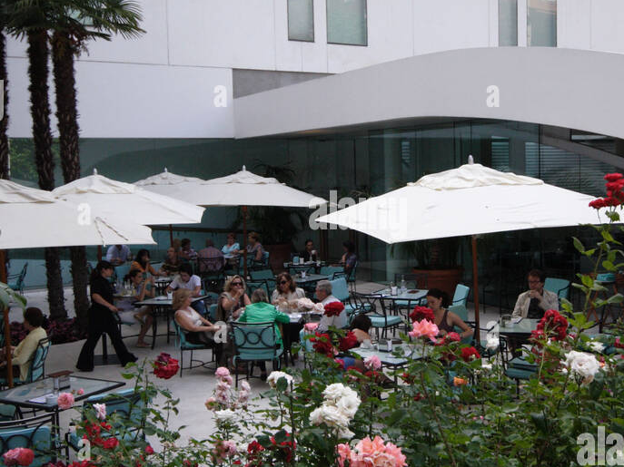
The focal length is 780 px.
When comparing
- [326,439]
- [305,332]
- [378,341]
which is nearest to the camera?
[326,439]

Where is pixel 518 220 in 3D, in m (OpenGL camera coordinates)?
(1.99, 0.12, -7.43)

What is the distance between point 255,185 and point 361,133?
4.07 meters

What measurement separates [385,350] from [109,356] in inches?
199

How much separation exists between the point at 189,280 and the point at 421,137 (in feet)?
19.0

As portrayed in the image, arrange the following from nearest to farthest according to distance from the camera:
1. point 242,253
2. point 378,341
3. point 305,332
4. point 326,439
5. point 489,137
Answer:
point 326,439 → point 305,332 → point 378,341 → point 489,137 → point 242,253

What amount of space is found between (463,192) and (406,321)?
1.62 meters

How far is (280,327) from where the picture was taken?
9.29 m

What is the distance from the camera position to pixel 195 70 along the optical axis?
19.9 m

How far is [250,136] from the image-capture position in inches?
777

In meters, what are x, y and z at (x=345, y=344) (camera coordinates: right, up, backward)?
(0.18, -0.57, -4.01)

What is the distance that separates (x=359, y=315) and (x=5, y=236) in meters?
4.07

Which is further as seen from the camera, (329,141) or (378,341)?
(329,141)

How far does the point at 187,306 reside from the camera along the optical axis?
1030 centimetres

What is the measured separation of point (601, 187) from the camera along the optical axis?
1226 centimetres

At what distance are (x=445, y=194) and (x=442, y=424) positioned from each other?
15.1ft

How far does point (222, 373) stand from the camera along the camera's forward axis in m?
4.14

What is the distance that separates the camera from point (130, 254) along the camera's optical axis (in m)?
18.7

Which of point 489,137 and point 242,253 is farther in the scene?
point 242,253

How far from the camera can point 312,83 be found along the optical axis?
16.2m

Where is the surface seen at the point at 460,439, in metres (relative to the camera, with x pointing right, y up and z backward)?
(0.65, -0.91, -3.38)

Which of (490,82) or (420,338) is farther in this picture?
(490,82)

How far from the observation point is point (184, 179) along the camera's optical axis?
605 inches
